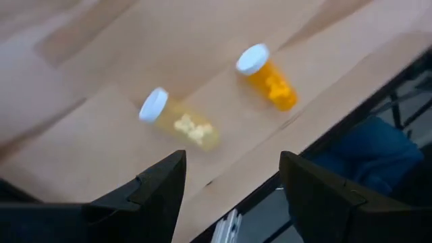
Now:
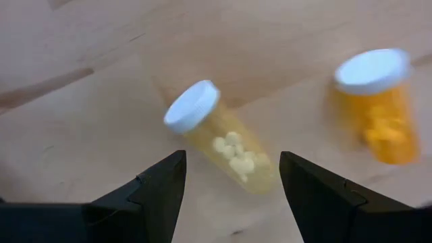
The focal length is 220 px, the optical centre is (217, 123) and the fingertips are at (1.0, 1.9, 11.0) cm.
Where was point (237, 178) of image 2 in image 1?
[196, 143]
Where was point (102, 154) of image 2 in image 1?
[104, 152]
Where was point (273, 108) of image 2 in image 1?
[206, 94]
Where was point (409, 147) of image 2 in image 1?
[291, 97]
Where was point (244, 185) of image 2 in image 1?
[201, 147]
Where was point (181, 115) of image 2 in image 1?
[148, 112]
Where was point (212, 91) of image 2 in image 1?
[163, 94]
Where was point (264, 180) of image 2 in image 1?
[214, 141]
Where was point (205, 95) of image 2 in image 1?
[159, 97]
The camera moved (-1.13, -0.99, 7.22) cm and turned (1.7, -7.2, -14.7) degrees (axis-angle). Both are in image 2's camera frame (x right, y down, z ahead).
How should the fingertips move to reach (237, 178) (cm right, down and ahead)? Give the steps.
Match in image 1: (196, 143)
Lens distortion: small
With the camera's turn undone = (196, 143) rotated by (-1.7, 7.2, 14.7) degrees = (218, 147)
Shift in y = 147 − 178 = -31 px
Pixels from centre = 147 − 123 = 24 px
Depth = (focal length × move down − pixels from centre × move ahead) ÷ shift = (220 × (-0.99) − 24 × 7.22) ÷ (-31) = (-217.8 − 173.28) ÷ (-31) = -391.08 ÷ (-31) = 12.6 cm
Right of the camera = (x − centre x) × depth ÷ focal length = (237 − 217) × 12.6 ÷ 220 = 1.1 cm
Down from the camera = (y − centre y) × depth ÷ focal length = (178 − 123) × 12.6 ÷ 220 = 3.1 cm
From the fingertips = (right, down, depth) − fingertips = (1.1, 3.1, 12.6) − (1.0, 1.9, 11.0) = (0.1, 1.2, 1.6) cm
If I closed now, would that point be between the fingertips? maybe
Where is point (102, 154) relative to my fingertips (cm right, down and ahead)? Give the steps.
Match in image 1: (104, 152)
Lens distortion: small
With the camera's turn undone = (104, 152) rotated by (-1.7, 7.2, 14.7) degrees = (132, 132)
Shift in x = 132 − 102 = 30 px
Pixels from centre = 132 − 217 = -85 px
Depth = (focal length × move right − pixels from centre × move ahead) ÷ shift = (220 × (-1.13) − (-85) × 7.22) ÷ 30 = (-248.6 − (-613.7)) ÷ 30 = 365.1 ÷ 30 = 12.2 cm
Right of the camera = (x − centre x) × depth ÷ focal length = (102 − 217) × 12.2 ÷ 220 = -6.4 cm
Down from the camera = (y − centre y) × depth ÷ focal length = (154 − 123) × 12.2 ÷ 220 = 1.7 cm
From the fingertips = (right, down, depth) − fingertips = (-6.4, 1.7, 12.2) − (1.0, 1.9, 11.0) = (-7.4, -0.2, 1.2) cm
If I closed now, would that point be between the fingertips? no
